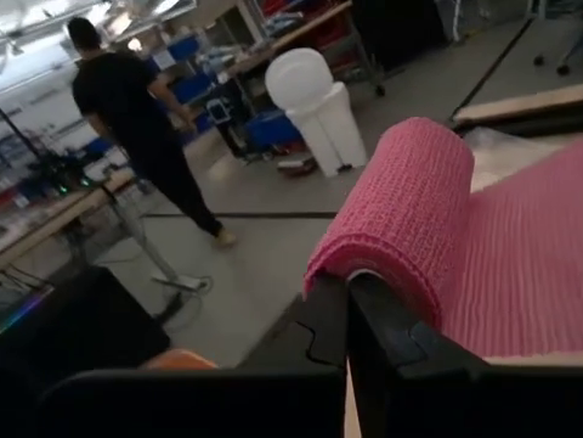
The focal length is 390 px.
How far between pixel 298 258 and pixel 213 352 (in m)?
0.68

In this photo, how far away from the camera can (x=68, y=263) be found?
2.37 m

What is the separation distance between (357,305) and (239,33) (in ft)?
19.71

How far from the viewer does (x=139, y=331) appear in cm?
203.5

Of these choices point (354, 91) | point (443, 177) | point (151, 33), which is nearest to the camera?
point (443, 177)

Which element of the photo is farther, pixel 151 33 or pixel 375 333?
pixel 151 33

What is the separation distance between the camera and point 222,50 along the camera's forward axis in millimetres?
3865

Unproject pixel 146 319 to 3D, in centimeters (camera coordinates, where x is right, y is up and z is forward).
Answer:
(-75.3, -52.1, 207.0)

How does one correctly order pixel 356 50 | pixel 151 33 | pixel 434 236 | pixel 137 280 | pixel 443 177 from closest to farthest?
pixel 434 236 → pixel 443 177 → pixel 137 280 → pixel 356 50 → pixel 151 33

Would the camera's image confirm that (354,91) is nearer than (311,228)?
No

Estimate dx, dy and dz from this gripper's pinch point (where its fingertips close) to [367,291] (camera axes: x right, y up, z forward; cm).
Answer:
(0.2, 0.4, -2.0)

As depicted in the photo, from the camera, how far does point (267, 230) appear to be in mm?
2760

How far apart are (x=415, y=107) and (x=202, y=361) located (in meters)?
3.29

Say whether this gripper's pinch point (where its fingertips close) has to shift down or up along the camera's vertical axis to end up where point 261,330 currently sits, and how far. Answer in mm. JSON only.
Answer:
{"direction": "down", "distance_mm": 511}

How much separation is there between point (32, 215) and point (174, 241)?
1.30m

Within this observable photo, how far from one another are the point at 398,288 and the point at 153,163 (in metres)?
2.62

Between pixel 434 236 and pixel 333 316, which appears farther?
pixel 434 236

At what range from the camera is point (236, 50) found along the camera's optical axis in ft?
12.53

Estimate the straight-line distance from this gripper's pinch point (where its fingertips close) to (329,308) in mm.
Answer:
30

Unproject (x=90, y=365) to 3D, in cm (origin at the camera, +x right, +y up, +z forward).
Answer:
(-92.8, -67.7, 184.4)

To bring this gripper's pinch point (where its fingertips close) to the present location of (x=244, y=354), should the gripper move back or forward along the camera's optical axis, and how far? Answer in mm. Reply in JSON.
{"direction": "forward", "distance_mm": 1689}

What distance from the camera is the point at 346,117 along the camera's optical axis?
2810 mm

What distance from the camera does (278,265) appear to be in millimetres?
2292

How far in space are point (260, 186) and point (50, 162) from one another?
1655 millimetres

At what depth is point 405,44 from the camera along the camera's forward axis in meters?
4.38

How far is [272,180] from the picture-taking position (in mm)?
3581

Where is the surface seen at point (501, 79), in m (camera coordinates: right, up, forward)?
(1.589, 1.055, 2.901)
